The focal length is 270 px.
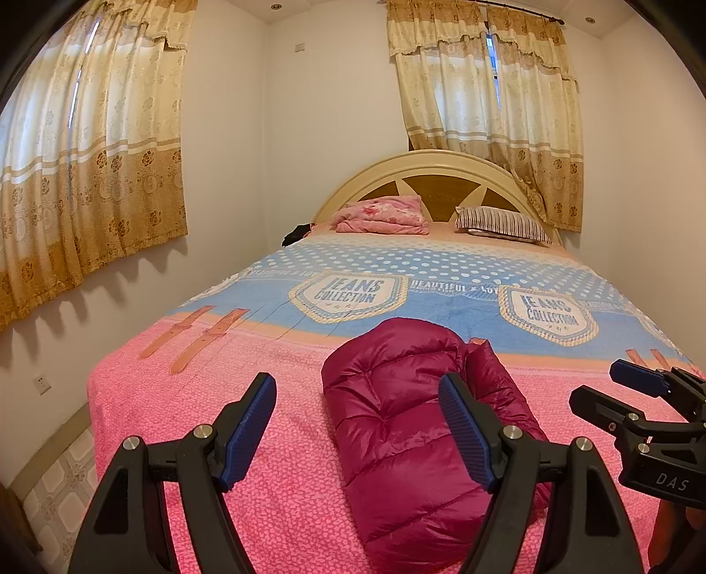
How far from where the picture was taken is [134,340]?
19.80 inches

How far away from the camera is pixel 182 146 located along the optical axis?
1.211 m

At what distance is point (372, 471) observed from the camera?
20.9 cm

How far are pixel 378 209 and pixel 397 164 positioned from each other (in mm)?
538

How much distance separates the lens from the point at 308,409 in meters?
0.369

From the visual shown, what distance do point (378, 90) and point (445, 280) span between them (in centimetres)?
171.9

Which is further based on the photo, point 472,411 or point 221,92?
point 221,92

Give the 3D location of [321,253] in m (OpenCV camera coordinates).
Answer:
(-0.144, -0.210, 1.123)

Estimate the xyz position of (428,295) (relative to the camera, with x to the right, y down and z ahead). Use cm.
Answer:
(19.7, -2.2, 71.6)

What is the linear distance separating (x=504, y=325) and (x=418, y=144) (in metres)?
1.634

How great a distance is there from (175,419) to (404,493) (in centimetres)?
34.6

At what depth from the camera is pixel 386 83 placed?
1.545 metres

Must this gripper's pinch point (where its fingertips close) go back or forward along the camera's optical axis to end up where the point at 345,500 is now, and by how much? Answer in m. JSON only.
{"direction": "forward", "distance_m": 0.108}

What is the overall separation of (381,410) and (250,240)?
82.74 inches

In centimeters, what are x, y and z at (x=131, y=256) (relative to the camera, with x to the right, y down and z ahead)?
(-118.9, -24.9, 106.2)

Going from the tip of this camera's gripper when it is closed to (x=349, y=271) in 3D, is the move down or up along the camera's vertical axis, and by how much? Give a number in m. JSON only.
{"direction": "up", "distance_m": 0.142}

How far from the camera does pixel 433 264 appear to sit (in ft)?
3.164

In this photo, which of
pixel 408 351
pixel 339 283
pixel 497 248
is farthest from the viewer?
pixel 497 248

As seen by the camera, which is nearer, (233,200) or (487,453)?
(487,453)

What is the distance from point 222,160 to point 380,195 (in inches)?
47.00

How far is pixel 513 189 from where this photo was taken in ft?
5.142

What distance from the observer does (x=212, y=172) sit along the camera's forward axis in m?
1.524

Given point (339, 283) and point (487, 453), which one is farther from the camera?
point (339, 283)

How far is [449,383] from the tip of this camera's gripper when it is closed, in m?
0.047

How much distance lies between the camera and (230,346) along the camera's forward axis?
1.652 feet

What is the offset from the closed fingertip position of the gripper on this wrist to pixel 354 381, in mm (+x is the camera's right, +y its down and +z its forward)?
(-1, 56, 179)

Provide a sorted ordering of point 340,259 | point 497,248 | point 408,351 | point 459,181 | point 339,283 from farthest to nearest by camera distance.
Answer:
point 459,181 → point 497,248 → point 340,259 → point 339,283 → point 408,351
